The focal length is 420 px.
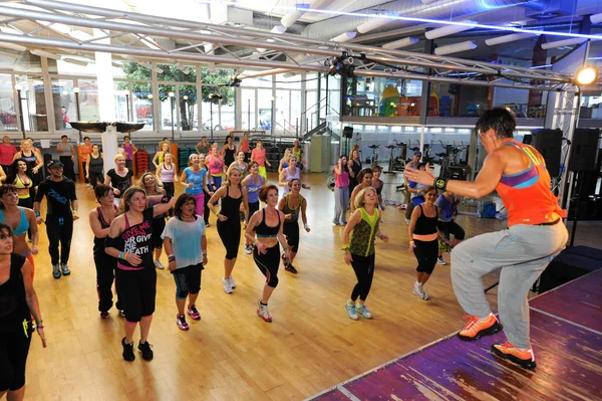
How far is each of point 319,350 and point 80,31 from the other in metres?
12.1

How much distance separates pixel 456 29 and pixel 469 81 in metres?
1.57

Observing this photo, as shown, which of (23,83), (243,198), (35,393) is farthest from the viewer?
(23,83)

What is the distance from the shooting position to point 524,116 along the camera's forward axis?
12.6m

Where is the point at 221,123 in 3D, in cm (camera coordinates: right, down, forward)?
(-372, -361, 1959)

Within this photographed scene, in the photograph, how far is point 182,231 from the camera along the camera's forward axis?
3732mm

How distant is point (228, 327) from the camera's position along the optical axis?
4.20 meters

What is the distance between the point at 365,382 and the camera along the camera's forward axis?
2508 millimetres

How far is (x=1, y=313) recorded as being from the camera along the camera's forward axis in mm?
2365

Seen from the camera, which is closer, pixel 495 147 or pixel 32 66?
pixel 495 147

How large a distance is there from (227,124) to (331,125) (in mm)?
5056

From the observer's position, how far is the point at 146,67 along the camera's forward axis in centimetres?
1706

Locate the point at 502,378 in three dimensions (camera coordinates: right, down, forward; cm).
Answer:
(121, 106, 251)

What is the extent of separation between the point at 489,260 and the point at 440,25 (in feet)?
30.6

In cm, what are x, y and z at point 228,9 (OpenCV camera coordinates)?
(-179, -469, 1031)

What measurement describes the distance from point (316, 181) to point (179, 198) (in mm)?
10940

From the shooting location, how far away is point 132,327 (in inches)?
135

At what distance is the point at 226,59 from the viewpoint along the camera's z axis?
20.7ft

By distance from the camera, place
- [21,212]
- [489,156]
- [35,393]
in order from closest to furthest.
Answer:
[489,156], [35,393], [21,212]

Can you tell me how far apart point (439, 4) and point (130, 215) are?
7251 millimetres

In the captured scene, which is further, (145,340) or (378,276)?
(378,276)

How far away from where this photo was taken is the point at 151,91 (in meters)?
17.7
